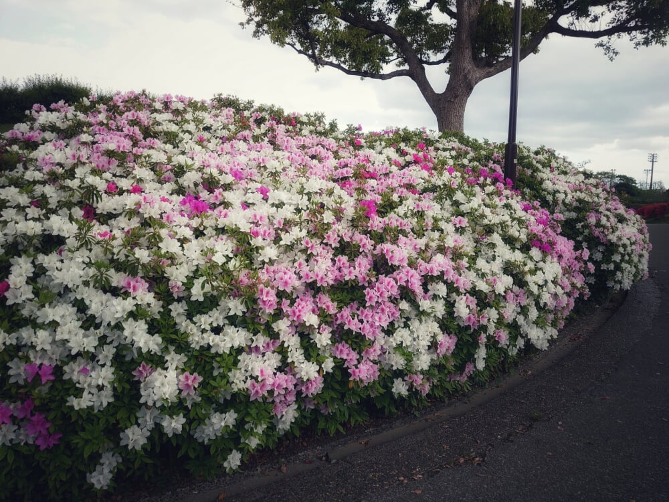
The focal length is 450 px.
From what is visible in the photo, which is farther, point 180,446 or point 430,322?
point 430,322

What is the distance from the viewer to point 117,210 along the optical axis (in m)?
3.72

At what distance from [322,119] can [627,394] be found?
6.29m

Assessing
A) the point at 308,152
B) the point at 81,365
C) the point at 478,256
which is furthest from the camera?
the point at 308,152

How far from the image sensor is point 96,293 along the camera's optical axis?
2.99m

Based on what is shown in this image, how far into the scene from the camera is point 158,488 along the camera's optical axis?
3.11 meters

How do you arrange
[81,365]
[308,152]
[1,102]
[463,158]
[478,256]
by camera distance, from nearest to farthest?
[81,365], [478,256], [308,152], [463,158], [1,102]

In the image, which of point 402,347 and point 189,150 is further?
point 189,150

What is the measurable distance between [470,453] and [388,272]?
5.21 feet

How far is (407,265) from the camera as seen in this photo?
13.1 feet

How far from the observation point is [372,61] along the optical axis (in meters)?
16.3

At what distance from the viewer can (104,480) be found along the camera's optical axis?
282cm

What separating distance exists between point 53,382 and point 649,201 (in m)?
49.0

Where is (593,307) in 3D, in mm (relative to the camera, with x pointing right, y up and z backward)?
(4298, -937, -7465)

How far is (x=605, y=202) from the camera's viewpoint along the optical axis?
8.64m

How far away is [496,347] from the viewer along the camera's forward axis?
15.2 ft

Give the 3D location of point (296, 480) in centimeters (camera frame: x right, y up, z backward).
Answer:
(-27, -163, -319)

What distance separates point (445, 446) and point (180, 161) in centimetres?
357

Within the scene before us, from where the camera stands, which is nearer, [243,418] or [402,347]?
[243,418]

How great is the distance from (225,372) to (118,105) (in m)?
5.08

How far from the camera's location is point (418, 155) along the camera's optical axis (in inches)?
267

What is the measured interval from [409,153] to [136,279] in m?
5.13

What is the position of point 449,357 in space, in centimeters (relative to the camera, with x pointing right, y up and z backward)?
(106, -98, -412)
